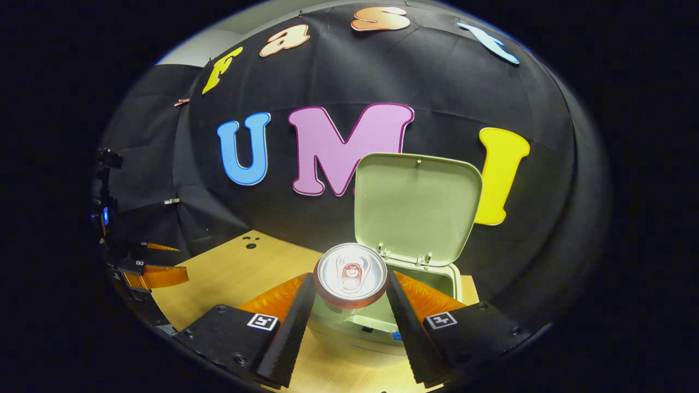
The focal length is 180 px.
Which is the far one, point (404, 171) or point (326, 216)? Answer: point (326, 216)
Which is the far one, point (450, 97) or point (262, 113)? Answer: point (262, 113)
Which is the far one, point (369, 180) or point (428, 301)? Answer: point (369, 180)
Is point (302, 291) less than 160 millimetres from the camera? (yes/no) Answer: yes
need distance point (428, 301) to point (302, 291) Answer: 87 millimetres
